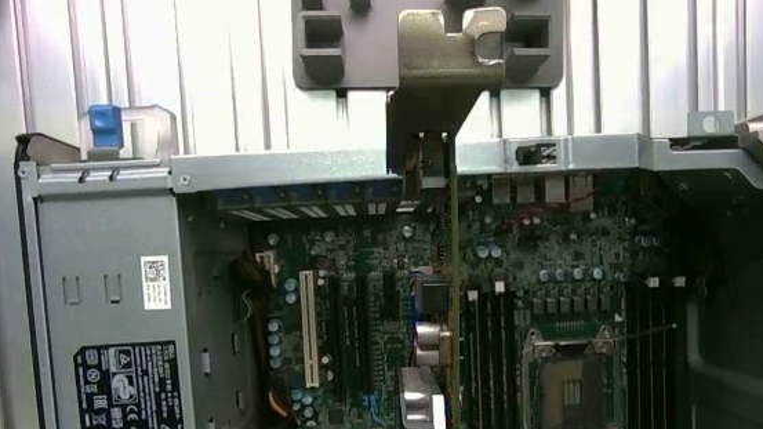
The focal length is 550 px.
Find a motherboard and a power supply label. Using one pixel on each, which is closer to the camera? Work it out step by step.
Motherboard: at (571, 279), depth ≈ 41.2 cm
Power supply label: at (127, 382), depth ≈ 26.4 cm
Compare the depths: 26.4 < 41.2
Closer: power supply label
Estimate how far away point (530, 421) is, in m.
0.420
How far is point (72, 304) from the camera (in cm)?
25.9
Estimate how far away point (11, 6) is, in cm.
41.0
